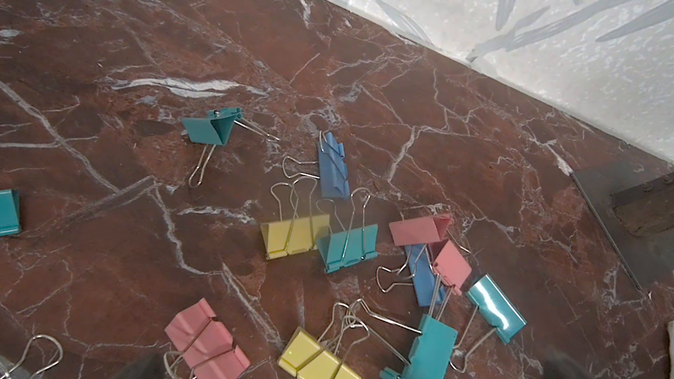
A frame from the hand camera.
Q: Which side of the gripper, right or left, faces toward the pink clip at (414, 231) in the camera image?
A: Right.
Q: Suppose a light puff of air blows the yellow clip at (306, 360) slightly toward the camera's right. Do the yellow clip at (306, 360) and the pink clip at (414, 231) end up closer together or further apart?
A: Closer together.
